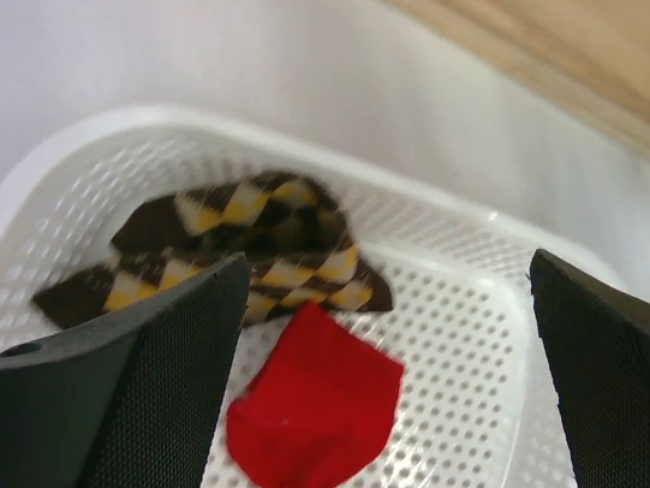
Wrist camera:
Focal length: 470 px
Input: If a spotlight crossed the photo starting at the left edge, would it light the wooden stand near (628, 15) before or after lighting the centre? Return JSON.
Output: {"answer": "after"}
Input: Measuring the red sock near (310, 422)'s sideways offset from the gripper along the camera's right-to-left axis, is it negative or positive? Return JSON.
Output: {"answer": "positive"}
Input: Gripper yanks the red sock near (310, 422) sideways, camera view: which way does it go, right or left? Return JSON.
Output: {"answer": "right"}
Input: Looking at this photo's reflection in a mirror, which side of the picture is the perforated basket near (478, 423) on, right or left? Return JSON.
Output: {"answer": "left"}
